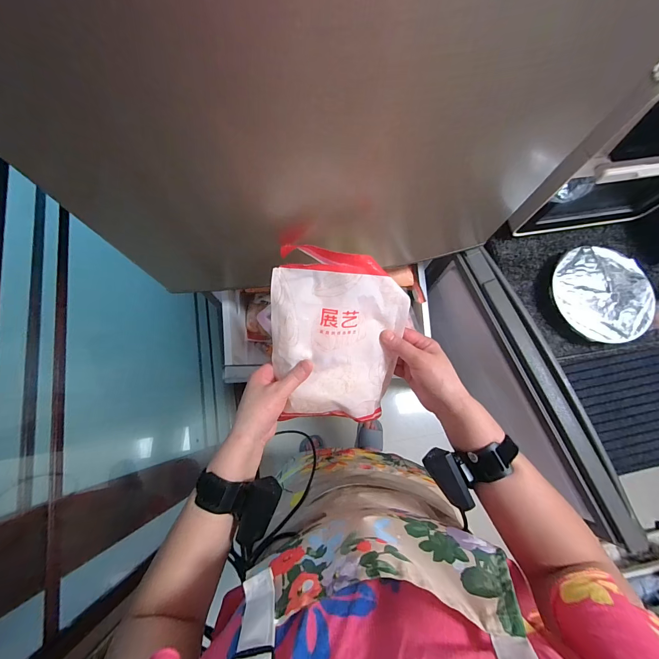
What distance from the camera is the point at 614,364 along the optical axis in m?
1.54

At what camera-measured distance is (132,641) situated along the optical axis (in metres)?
0.29

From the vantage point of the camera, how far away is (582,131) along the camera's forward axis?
0.47 metres

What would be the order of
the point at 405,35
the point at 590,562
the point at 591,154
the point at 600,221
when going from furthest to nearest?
the point at 600,221 → the point at 405,35 → the point at 591,154 → the point at 590,562

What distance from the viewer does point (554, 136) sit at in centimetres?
51.1

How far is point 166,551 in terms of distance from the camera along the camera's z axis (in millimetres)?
340

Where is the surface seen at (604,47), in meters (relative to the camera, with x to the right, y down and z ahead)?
(0.365, -0.374, 0.423)

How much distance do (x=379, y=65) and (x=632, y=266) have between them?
2.105 feet

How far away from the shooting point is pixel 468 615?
23.3 centimetres

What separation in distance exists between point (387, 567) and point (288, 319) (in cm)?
26.0

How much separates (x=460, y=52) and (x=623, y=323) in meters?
0.58

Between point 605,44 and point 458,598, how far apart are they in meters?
0.67

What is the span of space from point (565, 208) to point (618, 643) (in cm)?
71.0

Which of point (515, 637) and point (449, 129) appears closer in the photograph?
point (515, 637)

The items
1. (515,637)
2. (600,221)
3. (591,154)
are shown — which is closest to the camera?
(515,637)

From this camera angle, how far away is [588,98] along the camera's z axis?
457mm

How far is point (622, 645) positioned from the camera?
0.702ft

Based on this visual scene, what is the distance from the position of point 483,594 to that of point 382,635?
0.09 meters

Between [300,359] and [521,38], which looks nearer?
[300,359]

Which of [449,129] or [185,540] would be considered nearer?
[185,540]

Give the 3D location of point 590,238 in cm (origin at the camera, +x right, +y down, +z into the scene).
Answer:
(59.1, -20.6, 72.2)

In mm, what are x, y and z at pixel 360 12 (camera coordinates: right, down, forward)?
(50, -514, 517)

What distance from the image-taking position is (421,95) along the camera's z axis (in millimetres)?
565
